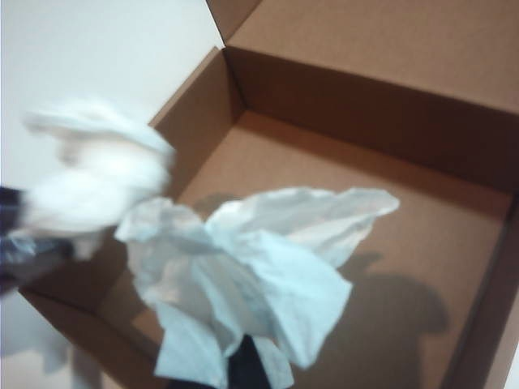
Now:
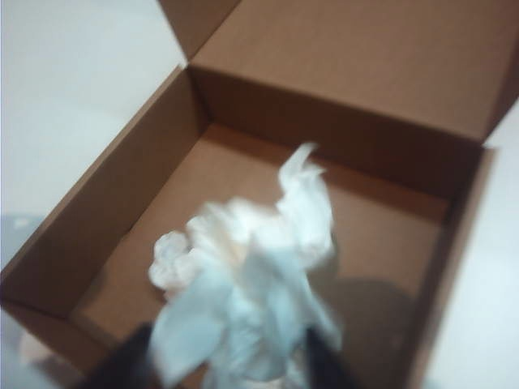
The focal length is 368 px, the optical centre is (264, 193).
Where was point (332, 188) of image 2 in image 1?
[378, 179]
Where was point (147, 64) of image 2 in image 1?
[179, 50]
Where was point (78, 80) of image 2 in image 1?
[110, 67]
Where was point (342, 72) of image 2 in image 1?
[395, 51]
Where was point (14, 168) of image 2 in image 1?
[44, 153]
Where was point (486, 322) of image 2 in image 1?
out of view
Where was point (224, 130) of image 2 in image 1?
[259, 117]
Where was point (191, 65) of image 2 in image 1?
[229, 45]
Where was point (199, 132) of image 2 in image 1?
[234, 119]
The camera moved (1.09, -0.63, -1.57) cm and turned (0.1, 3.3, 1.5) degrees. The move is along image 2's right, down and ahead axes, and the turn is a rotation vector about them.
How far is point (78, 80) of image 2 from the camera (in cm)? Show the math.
Match in image 1: (110, 67)
Lens distortion: small
Without the rotation = (110, 67) rotated by (-0.1, -3.3, -1.5) degrees = (81, 69)
Shift in y = 69 − 80 = -11 px
Pixels from centre = 69 − 193 = -124 px
Depth = (focal length × move down − pixels from centre × move ahead) / shift = (368 × (-0.63) − (-124) × (-1.57)) / (-11) = (-231.84 − 194.68) / (-11) = -426.52 / (-11) = 38.8 cm
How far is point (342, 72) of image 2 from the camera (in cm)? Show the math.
Match in image 1: (395, 51)
Lens distortion: small
Without the rotation = (395, 51) rotated by (-0.1, -3.3, -1.5) degrees = (368, 51)
Shift in x = 368 − 342 = 26 px
Pixels from centre = 368 − 264 = 104 px
Depth = (focal length × move right − pixels from centre × move ahead) / shift = (368 × 1.09 − 104 × (-1.57)) / 26 = (401.12 − (-163.28)) / 26 = 564.4 / 26 = 21.7 cm
